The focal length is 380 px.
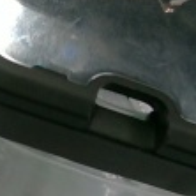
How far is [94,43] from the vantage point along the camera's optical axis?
0.073 metres

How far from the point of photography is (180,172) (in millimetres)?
74

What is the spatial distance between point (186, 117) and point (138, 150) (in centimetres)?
1.1

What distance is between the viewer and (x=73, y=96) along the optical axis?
6.6cm

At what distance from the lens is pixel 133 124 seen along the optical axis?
0.232 feet

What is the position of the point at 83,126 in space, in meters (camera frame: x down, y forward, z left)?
(0.005, 0.067, 0.003)

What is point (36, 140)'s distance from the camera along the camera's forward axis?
0.073 metres

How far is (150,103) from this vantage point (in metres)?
0.072

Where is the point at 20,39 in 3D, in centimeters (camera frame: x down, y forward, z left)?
(-1.1, 6.8, 1.4)

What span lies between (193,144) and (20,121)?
31 mm

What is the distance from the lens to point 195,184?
0.254ft

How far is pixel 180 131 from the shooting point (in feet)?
0.228

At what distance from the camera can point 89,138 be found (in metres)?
0.069

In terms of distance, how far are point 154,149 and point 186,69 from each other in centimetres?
1.8

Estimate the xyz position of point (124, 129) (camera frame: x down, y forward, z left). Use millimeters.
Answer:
(6, 69, -5)
